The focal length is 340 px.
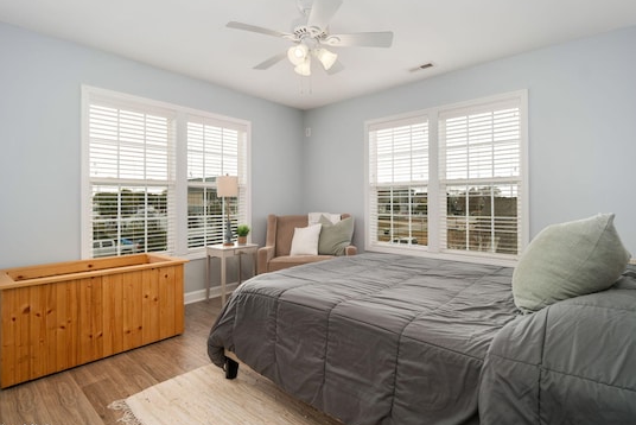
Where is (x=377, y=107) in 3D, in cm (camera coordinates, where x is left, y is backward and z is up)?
(-81, -455, 142)

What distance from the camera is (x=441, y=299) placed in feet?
5.90

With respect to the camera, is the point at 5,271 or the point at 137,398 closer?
the point at 137,398

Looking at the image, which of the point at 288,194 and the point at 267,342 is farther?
the point at 288,194

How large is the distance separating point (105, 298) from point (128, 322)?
0.29 meters

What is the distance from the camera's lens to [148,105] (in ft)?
12.2

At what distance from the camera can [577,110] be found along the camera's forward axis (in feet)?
10.1

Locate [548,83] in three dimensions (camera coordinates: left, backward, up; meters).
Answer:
(-2.22, -3.22, 1.24)

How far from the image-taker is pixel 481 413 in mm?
1143

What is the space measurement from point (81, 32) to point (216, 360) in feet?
9.73

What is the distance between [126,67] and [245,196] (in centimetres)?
200

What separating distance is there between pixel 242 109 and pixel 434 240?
9.87ft

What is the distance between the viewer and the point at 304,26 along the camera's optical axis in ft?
7.59

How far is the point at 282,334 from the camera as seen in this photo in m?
1.92

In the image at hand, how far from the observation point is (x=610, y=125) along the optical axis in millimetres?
2930

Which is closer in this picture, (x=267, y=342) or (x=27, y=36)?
(x=267, y=342)

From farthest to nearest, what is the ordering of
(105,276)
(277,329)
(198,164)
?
(198,164)
(105,276)
(277,329)

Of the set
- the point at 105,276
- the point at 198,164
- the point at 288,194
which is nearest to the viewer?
the point at 105,276

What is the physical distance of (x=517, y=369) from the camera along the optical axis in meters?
1.11

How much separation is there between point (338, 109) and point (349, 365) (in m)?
4.05

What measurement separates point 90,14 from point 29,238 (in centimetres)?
193

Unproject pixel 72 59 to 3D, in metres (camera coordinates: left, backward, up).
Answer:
(2.26, -3.15, 1.42)

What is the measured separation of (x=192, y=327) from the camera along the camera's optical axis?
3393mm
